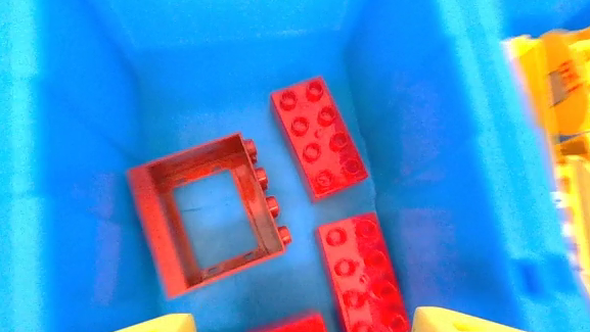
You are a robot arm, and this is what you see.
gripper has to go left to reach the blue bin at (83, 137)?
yes
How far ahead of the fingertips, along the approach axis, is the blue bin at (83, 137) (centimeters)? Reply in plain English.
Along where the gripper points, the separation between its tips and the blue bin at (83, 137) is 6.9 centimeters.
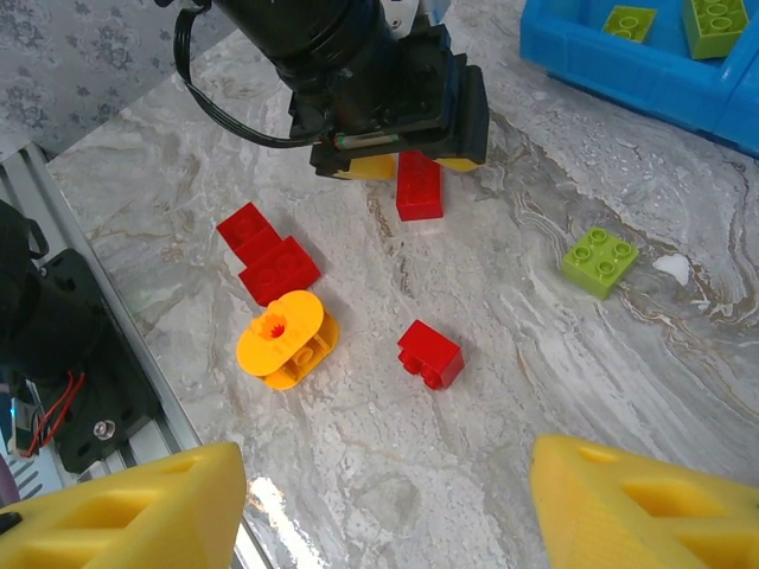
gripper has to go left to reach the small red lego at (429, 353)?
no
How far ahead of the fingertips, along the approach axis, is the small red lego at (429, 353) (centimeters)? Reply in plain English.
Along where the gripper points, the separation between its tips and the small red lego at (429, 353) is 14.9 centimeters.
